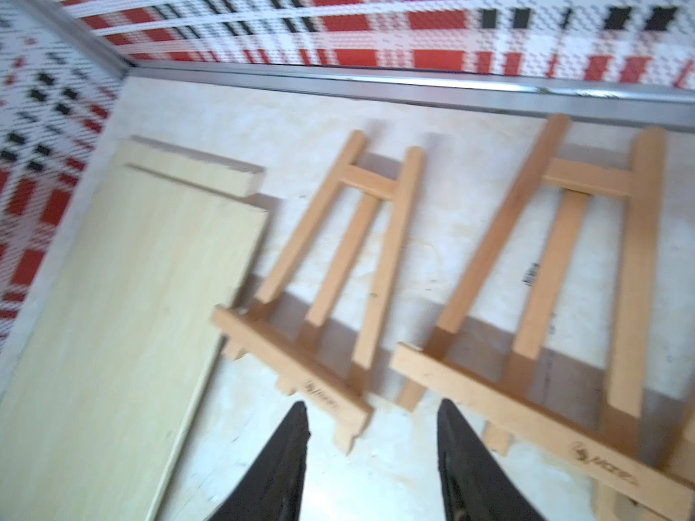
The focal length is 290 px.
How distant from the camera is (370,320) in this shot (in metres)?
0.275

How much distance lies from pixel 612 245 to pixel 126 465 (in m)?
0.562

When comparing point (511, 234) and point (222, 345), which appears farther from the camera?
point (222, 345)

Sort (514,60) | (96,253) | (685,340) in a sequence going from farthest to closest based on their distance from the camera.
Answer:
(96,253)
(514,60)
(685,340)

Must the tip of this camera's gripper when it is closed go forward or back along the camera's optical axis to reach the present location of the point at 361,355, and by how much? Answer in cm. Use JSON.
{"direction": "forward", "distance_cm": 17.6}

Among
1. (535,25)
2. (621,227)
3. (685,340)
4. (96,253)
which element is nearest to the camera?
(685,340)

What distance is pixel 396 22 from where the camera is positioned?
0.329 m

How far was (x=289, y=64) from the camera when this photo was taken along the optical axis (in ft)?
1.501

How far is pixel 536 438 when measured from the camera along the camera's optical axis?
0.633ft

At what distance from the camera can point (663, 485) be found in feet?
0.538

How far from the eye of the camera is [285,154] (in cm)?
39.2

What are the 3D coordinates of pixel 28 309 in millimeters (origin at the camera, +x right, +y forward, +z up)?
(-534, 530, -77)

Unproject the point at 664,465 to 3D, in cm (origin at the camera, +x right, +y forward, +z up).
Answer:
(21.6, 18.5, -13.0)

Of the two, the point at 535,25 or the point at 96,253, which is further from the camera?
the point at 96,253

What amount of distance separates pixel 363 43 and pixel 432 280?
0.302 meters

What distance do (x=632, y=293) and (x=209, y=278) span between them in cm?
41.4

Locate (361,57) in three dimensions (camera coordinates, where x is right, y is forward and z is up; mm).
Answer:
(21, 396, 261)

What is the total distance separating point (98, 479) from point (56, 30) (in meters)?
0.668

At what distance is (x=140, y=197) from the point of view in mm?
461

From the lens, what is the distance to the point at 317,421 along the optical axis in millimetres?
301

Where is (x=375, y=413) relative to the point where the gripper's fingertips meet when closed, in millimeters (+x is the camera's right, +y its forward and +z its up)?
(21, 186, -88)

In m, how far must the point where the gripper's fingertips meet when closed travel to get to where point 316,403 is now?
0.177

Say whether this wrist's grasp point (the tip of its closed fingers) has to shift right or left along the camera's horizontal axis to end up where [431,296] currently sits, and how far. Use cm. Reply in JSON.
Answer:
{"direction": "right", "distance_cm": 7.7}

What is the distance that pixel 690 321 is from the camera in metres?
0.206

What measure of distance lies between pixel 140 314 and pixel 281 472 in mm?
418

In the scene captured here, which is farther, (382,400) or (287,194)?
(287,194)

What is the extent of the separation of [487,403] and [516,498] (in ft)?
0.560
